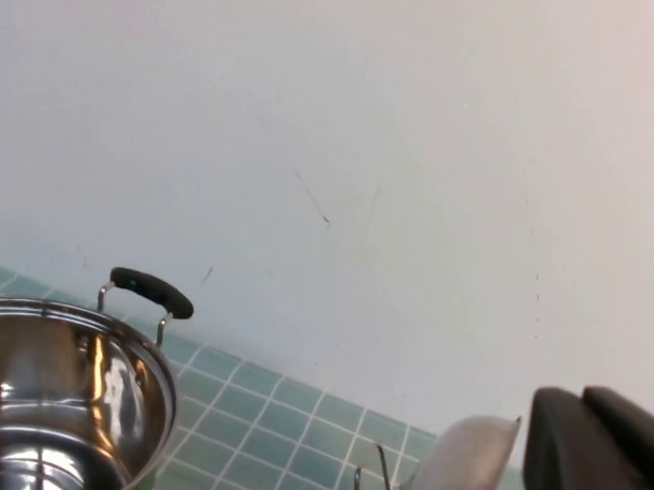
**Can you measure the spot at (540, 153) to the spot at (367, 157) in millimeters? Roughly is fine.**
154

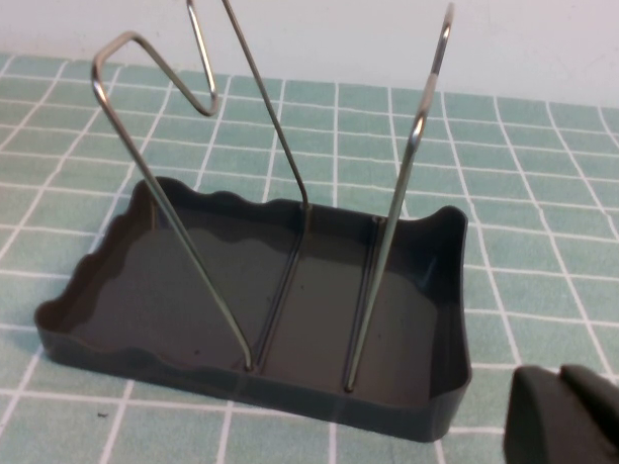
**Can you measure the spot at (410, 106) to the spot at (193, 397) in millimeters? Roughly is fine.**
369

